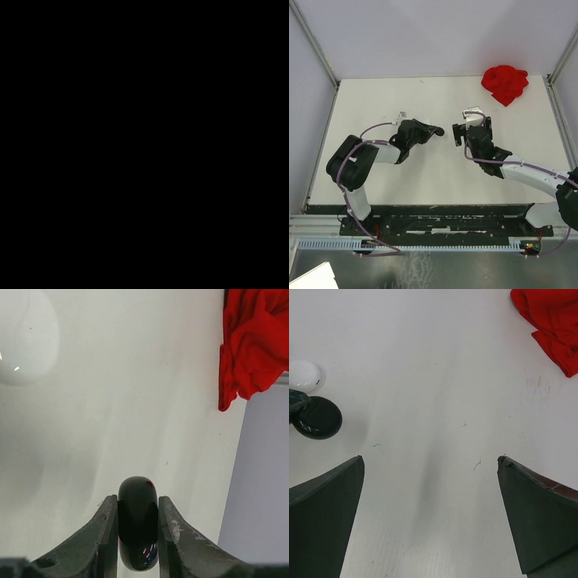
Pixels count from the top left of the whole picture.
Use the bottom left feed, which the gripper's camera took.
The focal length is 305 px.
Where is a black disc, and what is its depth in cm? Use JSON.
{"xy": [138, 525], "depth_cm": 13.9}
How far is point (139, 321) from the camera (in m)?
0.245
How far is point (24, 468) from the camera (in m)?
0.165
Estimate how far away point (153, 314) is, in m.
0.262
